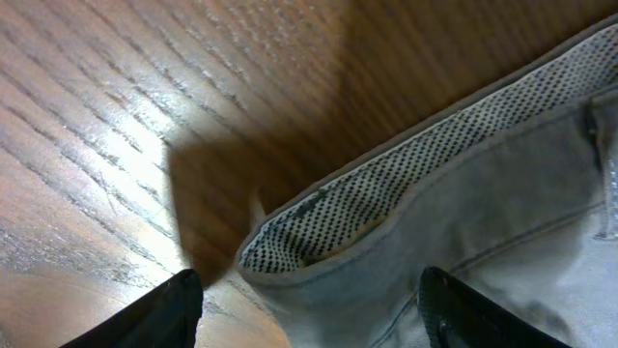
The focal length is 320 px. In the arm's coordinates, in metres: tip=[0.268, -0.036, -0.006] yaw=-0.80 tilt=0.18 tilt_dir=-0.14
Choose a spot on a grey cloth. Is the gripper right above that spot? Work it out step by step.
Grey cloth: pixel (503, 217)
Where the gripper would land: (309, 285)
Gap right in the image ≈ 0.062 m
Gap up in the image ≈ 0.018 m
Image right, in the arm's axes = (cos(yaw), sin(yaw)) = (cos(-0.80), sin(-0.80)) = (0.697, -0.717)
Image up, in the arm's axes = (-sin(yaw), cos(yaw)) = (0.717, 0.697)
Move = gap right * image right + gap up * image up = 0.062 * (0.697, -0.717) + 0.018 * (0.717, 0.697) = (0.056, -0.032) m
Goal = tip + move = (0.268, -0.036) + (0.056, -0.032) = (0.324, -0.068) m
Length of the move = sqrt(0.056^2 + (-0.032)^2) = 0.064 m
Lined up (within 0.02 m)? 0.064 >= 0.02, so no
